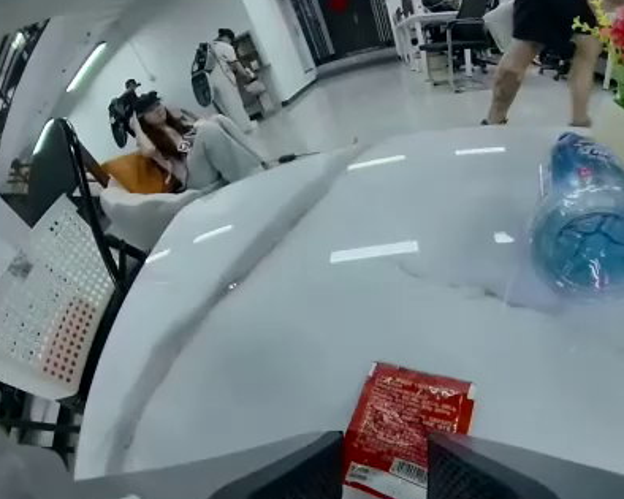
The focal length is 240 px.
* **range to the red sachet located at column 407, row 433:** 8.0 centimetres.
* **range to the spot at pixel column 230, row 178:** 150.5 centimetres.
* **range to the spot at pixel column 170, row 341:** 22.4 centimetres.
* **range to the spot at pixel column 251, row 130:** 324.2 centimetres.
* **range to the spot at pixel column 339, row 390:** 11.9 centimetres.
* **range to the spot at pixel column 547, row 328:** 8.6 centimetres.
